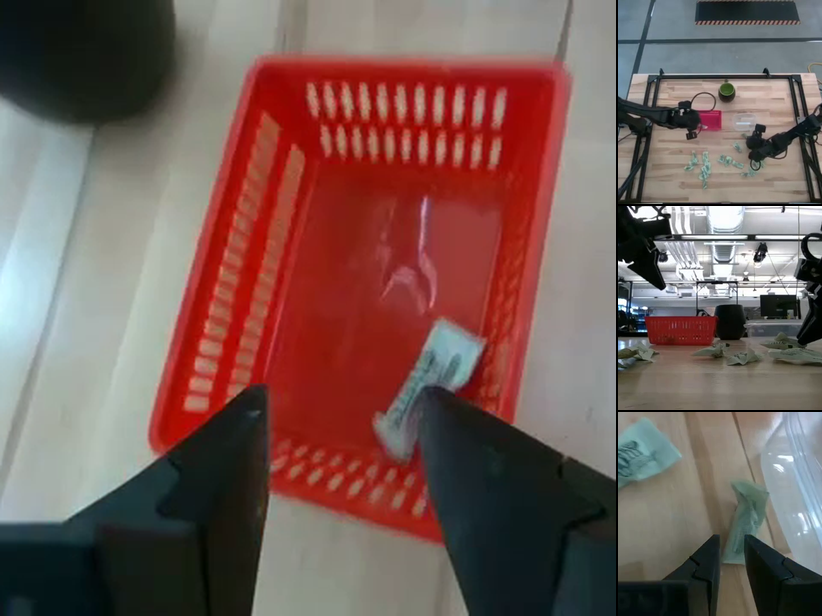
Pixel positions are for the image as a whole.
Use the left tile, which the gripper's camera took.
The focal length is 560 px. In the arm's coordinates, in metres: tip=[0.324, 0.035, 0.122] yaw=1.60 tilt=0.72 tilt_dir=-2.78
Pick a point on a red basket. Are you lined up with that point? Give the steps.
Red basket: pixel (229, 295)
Going straight down, the gripper lands at: (400, 452)
Offset right in the picture: about -0.059 m
Offset up in the picture: about 0.058 m
Picture right, in the arm's axes = (cos(yaw), sin(yaw)) = (cos(1.60), sin(1.60)) = (-0.029, 1.000)
Picture up, in the arm's axes = (-sin(yaw), cos(yaw)) = (-1.000, -0.029)
Move = offset right * picture right + offset up * picture up = -0.059 * (-0.029, 1.000) + 0.058 * (-1.000, -0.029) = (-0.056, -0.061) m
Goal = tip + move = (0.324, 0.035) + (-0.056, -0.061) = (0.268, -0.026) m
Distance to move = sqrt((-0.056)^2 + (-0.061)^2) = 0.083 m
Lined up (within 0.02 m)? 0.083 >= 0.02, so no
